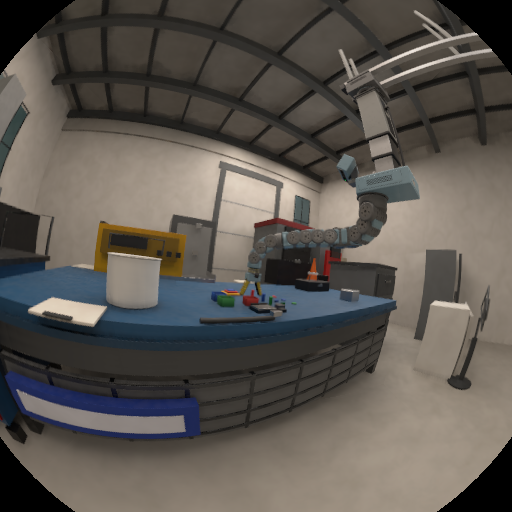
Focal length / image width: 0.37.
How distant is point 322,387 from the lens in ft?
3.50

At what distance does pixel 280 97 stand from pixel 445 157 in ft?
13.58

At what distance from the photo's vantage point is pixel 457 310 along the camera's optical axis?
115.6 cm

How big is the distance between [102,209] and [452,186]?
25.751ft

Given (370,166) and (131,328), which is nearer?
(131,328)

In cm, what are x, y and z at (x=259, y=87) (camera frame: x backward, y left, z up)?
(-266.1, -6.9, 329.9)

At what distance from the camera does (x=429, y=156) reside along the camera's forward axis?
2789 mm

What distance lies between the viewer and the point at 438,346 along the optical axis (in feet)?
4.13

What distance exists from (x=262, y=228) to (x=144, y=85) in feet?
13.49

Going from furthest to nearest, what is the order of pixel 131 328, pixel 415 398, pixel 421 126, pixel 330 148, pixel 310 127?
pixel 330 148 → pixel 310 127 → pixel 421 126 → pixel 415 398 → pixel 131 328

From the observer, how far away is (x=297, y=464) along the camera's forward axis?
579mm

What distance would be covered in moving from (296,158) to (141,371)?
242.45 inches

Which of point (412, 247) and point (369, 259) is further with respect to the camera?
point (369, 259)

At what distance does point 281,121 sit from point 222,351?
444.4cm

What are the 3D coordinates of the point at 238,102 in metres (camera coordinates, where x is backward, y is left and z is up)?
(-2.943, 0.356, 3.120)

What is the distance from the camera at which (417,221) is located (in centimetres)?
326.3

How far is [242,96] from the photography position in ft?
9.22

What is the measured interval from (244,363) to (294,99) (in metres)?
4.35

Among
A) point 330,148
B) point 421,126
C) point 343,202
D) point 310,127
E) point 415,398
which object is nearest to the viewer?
point 415,398

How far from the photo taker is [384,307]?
1.45 meters

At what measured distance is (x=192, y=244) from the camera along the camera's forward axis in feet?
9.94

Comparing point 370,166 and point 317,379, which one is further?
point 370,166

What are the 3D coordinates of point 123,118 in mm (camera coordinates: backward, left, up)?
(-2921, 3232, 3354)
